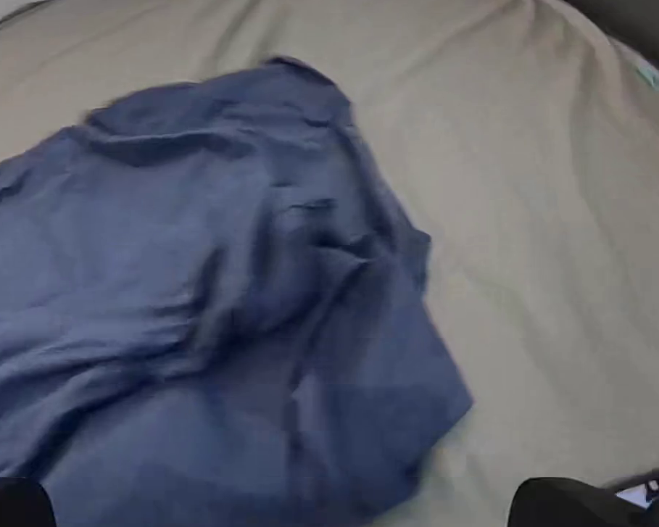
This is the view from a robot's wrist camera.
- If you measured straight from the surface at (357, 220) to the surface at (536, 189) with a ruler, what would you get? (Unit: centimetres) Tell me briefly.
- Measured point to point, the surface at (357, 220) and the surface at (536, 189) are 13.0 centimetres apart.
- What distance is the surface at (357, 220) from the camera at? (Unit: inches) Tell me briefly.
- The surface at (357, 220) sits 9.0 inches from the camera.
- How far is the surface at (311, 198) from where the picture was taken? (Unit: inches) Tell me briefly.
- The surface at (311, 198) appears at a camera distance of 9.4 inches.
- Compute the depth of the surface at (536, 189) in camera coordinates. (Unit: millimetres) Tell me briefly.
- Looking through the camera, the surface at (536, 189) is about 257 millimetres away.
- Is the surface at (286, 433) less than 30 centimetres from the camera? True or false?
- true
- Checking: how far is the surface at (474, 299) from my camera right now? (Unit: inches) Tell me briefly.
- From the lens, the surface at (474, 299) is about 8.0 inches away.
